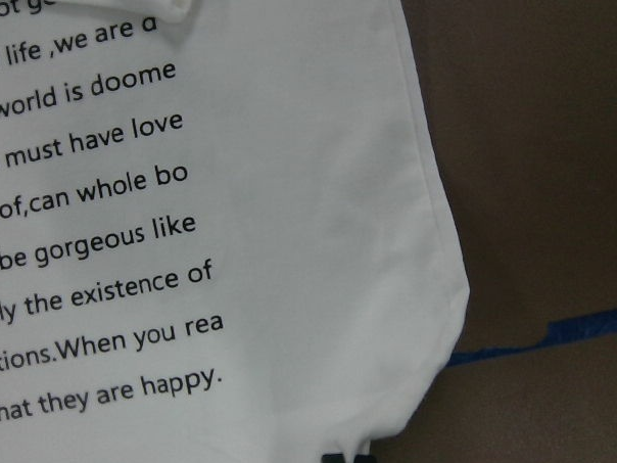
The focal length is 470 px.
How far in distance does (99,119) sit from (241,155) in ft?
0.21

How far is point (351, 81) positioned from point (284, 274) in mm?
88

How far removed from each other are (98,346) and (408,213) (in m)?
0.15

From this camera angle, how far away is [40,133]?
21.0cm

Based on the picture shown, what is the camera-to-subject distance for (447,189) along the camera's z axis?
0.662 ft

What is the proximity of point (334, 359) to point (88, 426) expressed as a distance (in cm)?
11.4

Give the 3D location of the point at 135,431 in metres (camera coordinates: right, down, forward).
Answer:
(-0.077, 0.089, 0.210)

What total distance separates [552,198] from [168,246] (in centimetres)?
16.6

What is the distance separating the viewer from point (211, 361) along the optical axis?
0.21 m

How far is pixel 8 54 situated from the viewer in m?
0.21

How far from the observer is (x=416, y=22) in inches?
7.93

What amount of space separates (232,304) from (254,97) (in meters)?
0.09

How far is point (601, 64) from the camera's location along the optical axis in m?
0.20

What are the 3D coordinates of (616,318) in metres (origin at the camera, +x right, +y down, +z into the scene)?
(0.129, 0.036, 0.198)

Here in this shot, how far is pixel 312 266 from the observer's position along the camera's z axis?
0.669ft

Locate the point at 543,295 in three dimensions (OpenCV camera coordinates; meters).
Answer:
(0.099, 0.027, 0.200)

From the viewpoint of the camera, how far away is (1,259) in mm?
212

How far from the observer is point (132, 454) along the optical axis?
21.0cm
